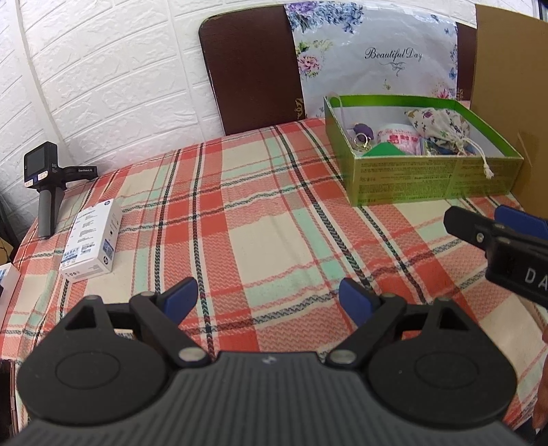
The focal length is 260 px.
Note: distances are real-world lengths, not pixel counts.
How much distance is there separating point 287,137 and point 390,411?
17.35 inches

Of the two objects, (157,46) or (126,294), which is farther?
(157,46)

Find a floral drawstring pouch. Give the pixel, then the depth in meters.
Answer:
(442, 125), 0.272 meters

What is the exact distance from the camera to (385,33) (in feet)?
1.283

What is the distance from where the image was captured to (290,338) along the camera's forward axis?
7.55 inches

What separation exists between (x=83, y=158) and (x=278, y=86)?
45.6cm

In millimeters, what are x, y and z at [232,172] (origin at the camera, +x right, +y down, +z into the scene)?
(-53, -75, 381)

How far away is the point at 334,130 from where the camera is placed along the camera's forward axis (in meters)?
0.343

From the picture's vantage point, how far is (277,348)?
18.7 centimetres

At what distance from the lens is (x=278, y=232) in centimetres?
27.7

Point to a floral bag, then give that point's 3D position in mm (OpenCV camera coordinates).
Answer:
[377,58], at (236, -347, 430)

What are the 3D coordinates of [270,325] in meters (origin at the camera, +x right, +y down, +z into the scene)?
(0.003, 0.087, 0.203)

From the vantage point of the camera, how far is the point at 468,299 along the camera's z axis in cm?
17.6

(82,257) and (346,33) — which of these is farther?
(346,33)

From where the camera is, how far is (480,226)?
10.1 centimetres

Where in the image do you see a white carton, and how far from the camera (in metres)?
[91,242], 0.263 metres

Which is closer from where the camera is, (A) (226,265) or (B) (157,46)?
(A) (226,265)

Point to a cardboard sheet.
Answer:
(514,86)

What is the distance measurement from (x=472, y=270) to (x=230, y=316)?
0.245 metres

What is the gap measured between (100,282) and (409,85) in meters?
0.709

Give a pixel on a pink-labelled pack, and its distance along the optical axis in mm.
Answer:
(399, 137), 325 mm

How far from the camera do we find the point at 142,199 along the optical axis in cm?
36.8

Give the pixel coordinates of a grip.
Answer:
(45,178)
